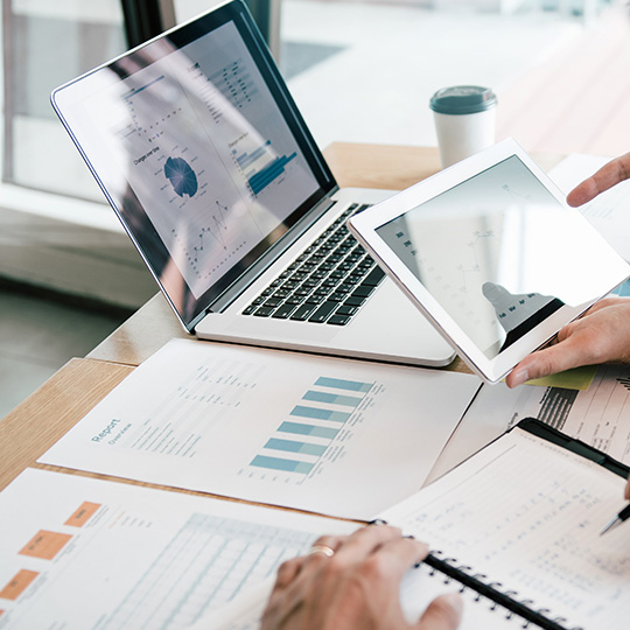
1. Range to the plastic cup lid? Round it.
About 6 ft from the camera.
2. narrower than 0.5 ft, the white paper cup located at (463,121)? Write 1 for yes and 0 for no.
1
